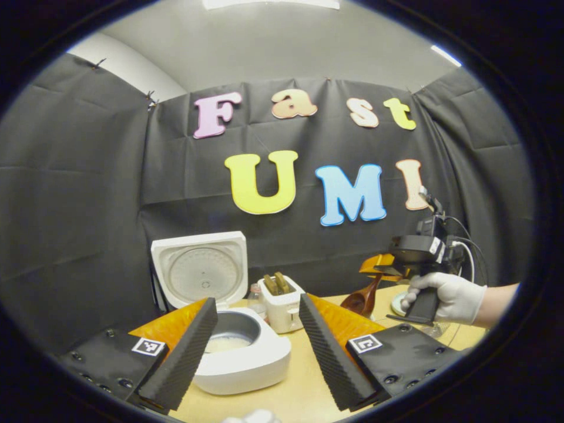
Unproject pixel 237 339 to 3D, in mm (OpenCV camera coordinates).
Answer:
(-120, 452, 444)

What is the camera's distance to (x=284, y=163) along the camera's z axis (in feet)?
3.02

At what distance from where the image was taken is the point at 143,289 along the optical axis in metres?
0.70

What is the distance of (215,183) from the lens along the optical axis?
90.8 cm

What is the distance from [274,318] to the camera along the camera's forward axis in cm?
55.3

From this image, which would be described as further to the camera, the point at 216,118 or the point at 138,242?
the point at 216,118

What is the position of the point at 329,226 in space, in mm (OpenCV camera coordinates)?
(238, 84, 917)

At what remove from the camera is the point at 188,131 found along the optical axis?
3.034 feet

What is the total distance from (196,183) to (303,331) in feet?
3.05

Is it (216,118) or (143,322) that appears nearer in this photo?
(143,322)

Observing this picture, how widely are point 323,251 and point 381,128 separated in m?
0.91

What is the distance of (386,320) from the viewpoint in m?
0.52

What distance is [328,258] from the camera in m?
0.91

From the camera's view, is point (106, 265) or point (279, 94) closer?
point (106, 265)

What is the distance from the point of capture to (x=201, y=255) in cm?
45.1

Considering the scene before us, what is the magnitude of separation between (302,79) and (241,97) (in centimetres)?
44.8

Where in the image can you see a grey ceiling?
(278, 47)

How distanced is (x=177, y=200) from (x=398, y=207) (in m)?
1.21
